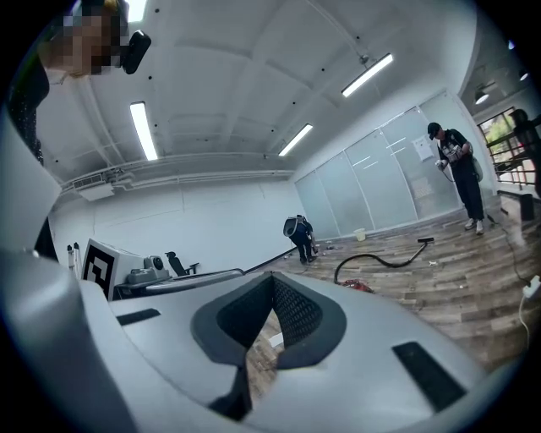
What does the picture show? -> A fisheye view past a gripper's dark jaws into a white-walled room, where a few people stand on a wood-look floor with a black hose lying on it.
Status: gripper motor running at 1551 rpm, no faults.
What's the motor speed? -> The gripper motor is running at 1551 rpm.
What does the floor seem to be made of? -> Wood or wood-look planks.
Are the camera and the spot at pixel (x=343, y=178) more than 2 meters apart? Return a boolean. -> True
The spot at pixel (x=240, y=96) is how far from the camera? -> 2.15 meters.
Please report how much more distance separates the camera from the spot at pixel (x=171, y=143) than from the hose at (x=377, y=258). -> 0.80 meters.
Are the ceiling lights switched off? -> No, they're on.
